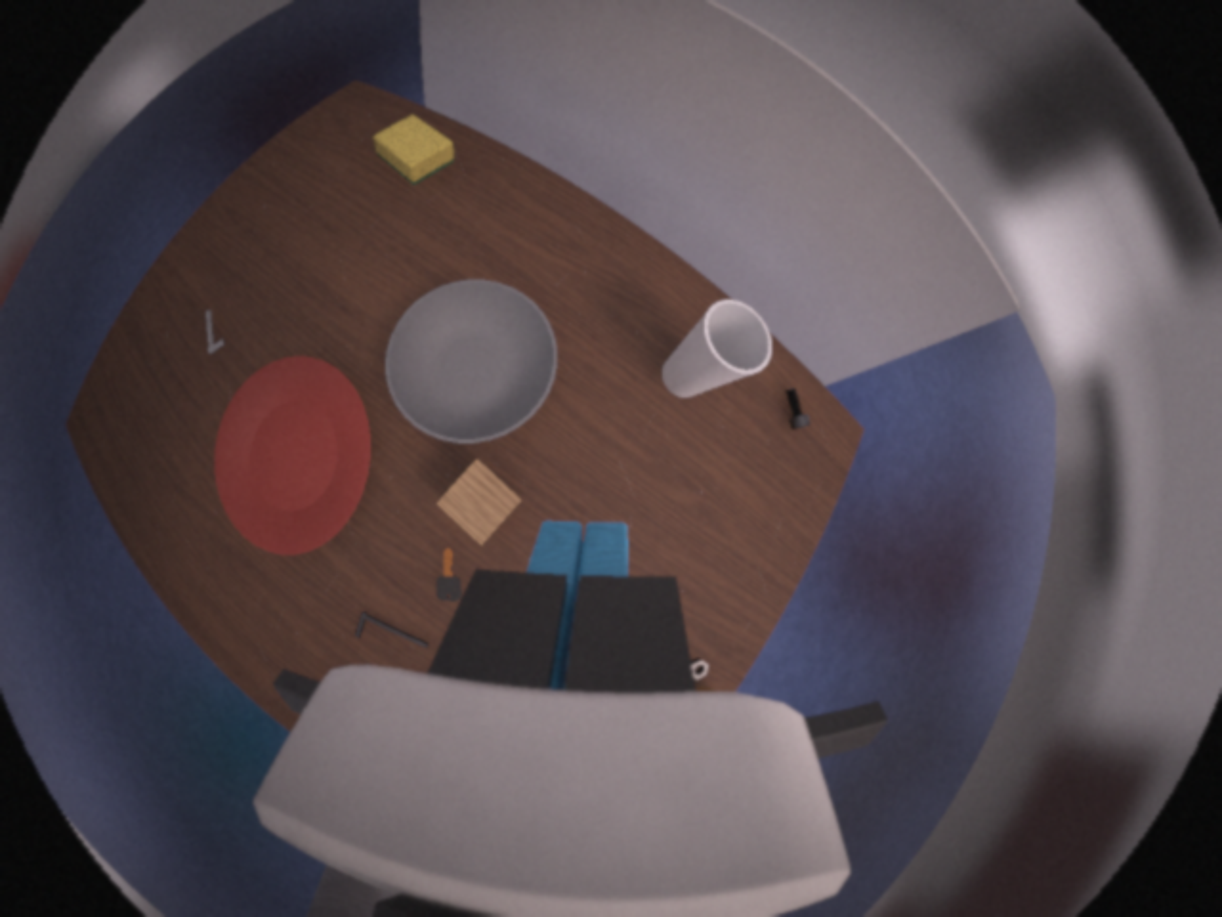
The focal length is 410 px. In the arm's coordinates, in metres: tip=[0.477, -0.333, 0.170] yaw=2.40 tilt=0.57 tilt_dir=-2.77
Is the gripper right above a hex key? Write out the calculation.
Hex key: at (388, 627)
Going straight down, the gripper lands at: (532, 519)
Gap right in the picture ≈ -0.136 m
Gap up in the picture ≈ -0.106 m
Picture right, in the arm's axes = (cos(yaw), sin(yaw)) = (cos(2.40), sin(2.40)) = (-0.737, 0.675)
Picture up, in the arm's axes = (-sin(yaw), cos(yaw)) = (-0.675, -0.737)
Move = gap right * picture right + gap up * picture up = -0.136 * (-0.737, 0.675) + (-0.106) * (-0.675, -0.737) = (0.172, -0.014) m
Goal = tip + move = (0.477, -0.333) + (0.172, -0.014) = (0.649, -0.347) m
Distance to move = sqrt(0.172^2 + (-0.014)^2) = 0.173 m
Lined up (within 0.02 m)? 0.173 >= 0.02, so no
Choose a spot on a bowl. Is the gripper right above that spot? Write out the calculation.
Bowl: at (470, 362)
Going straight down, the gripper lands at: (532, 519)
Gap right in the picture ≈ -0.066 m
Gap up in the picture ≈ 0.146 m
Picture right, in the arm's axes = (cos(yaw), sin(yaw)) = (cos(2.40), sin(2.40)) = (-0.737, 0.675)
Picture up, in the arm's axes = (-sin(yaw), cos(yaw)) = (-0.675, -0.737)
Move = gap right * picture right + gap up * picture up = -0.066 * (-0.737, 0.675) + 0.146 * (-0.675, -0.737) = (-0.050, -0.152) m
Goal = tip + move = (0.477, -0.333) + (-0.050, -0.152) = (0.427, -0.485) m
Distance to move = sqrt((-0.050)^2 + (-0.152)^2) = 0.160 m
Lined up (within 0.02 m)? 0.160 >= 0.02, so no
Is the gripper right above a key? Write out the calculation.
Key: at (447, 581)
Going straight down, the gripper lands at: (532, 519)
Gap right in the picture ≈ -0.078 m
Gap up in the picture ≈ -0.059 m
Picture right, in the arm's axes = (cos(yaw), sin(yaw)) = (cos(2.40), sin(2.40)) = (-0.737, 0.675)
Picture up, in the arm's axes = (-sin(yaw), cos(yaw)) = (-0.675, -0.737)
Move = gap right * picture right + gap up * picture up = -0.078 * (-0.737, 0.675) + (-0.059) * (-0.675, -0.737) = (0.097, -0.009) m
Goal = tip + move = (0.477, -0.333) + (0.097, -0.009) = (0.574, -0.342) m
Distance to move = sqrt(0.097^2 + (-0.009)^2) = 0.097 m
Lined up (within 0.02 m)? 0.097 >= 0.02, so no
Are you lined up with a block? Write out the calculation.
Block: at (478, 501)
Going straight down, the gripper lands at: (532, 519)
Gap right in the picture ≈ -0.047 m
Gap up in the picture ≈ 0.015 m
Picture right, in the arm's axes = (cos(yaw), sin(yaw)) = (cos(2.40), sin(2.40)) = (-0.737, 0.675)
Picture up, in the arm's axes = (-sin(yaw), cos(yaw)) = (-0.675, -0.737)
Move = gap right * picture right + gap up * picture up = -0.047 * (-0.737, 0.675) + 0.015 * (-0.675, -0.737) = (0.025, -0.043) m
Goal = tip + move = (0.477, -0.333) + (0.025, -0.043) = (0.502, -0.376) m
Distance to move = sqrt(0.025^2 + (-0.043)^2) = 0.050 m
Lined up (within 0.02 m)? 0.050 >= 0.02, so no
